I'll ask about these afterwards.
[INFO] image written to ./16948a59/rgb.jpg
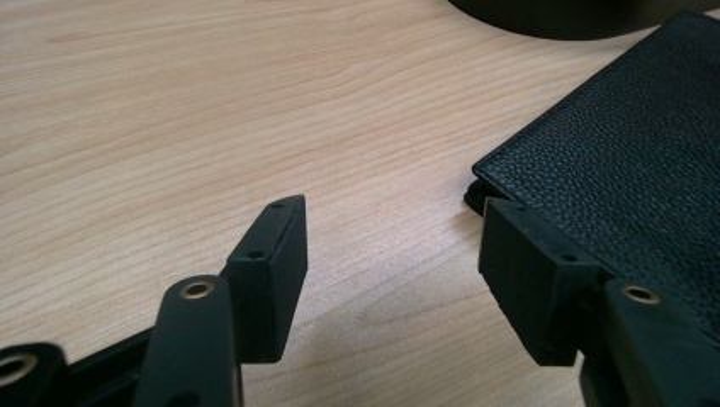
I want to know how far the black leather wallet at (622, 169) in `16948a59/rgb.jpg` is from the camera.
around 13.8 centimetres
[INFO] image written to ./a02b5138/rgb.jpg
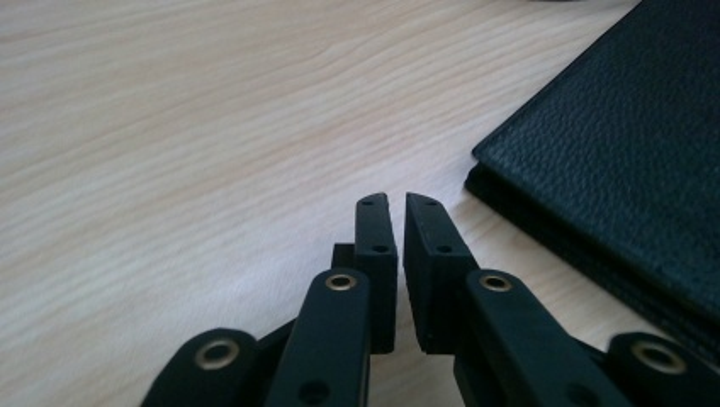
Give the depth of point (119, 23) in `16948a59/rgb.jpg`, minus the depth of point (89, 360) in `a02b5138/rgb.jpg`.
12.0 centimetres
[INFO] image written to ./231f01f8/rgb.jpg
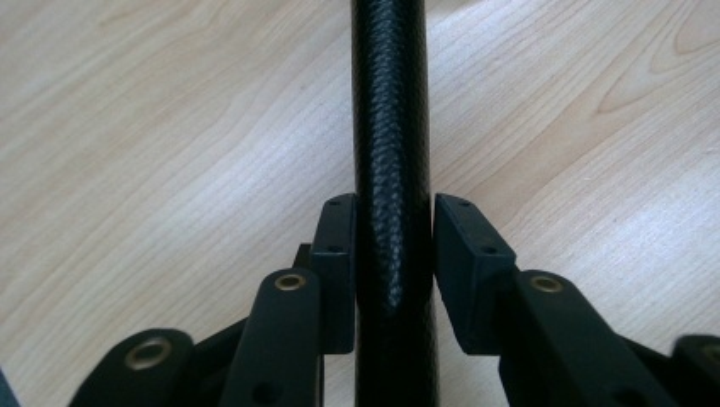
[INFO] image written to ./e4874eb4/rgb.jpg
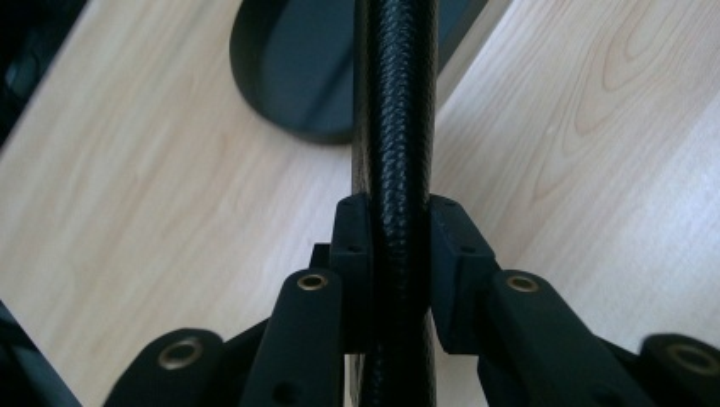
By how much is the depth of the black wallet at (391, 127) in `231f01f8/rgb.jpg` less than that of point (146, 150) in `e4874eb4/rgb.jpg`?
21.8 centimetres
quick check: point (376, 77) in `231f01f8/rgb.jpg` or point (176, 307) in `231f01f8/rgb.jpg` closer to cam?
point (376, 77) in `231f01f8/rgb.jpg`
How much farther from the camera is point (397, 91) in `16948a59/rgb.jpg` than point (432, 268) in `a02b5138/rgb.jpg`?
11.3 centimetres
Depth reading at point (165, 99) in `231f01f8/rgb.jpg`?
around 20.6 centimetres
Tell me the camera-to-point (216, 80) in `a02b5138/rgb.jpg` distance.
around 17.2 centimetres
